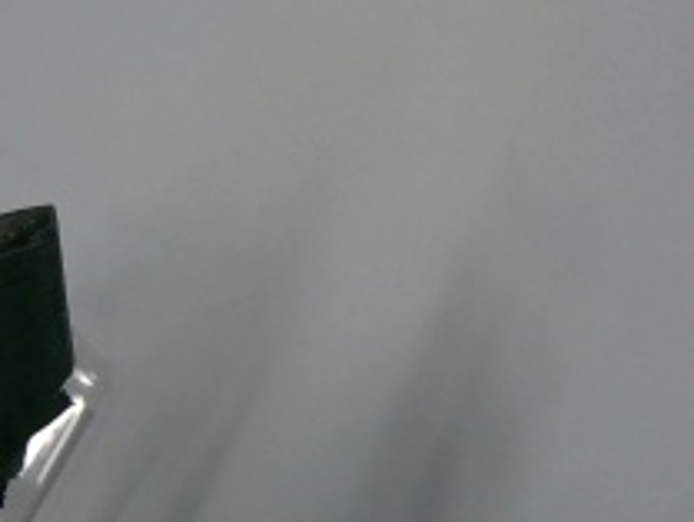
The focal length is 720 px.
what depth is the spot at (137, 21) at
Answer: around 26.4 centimeters
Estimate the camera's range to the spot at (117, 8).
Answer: around 26.7 centimeters
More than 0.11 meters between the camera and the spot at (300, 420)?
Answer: yes
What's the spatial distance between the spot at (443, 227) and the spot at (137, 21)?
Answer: around 13.9 centimeters
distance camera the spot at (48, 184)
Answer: around 23.5 centimeters
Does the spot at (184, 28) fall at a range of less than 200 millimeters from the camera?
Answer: no
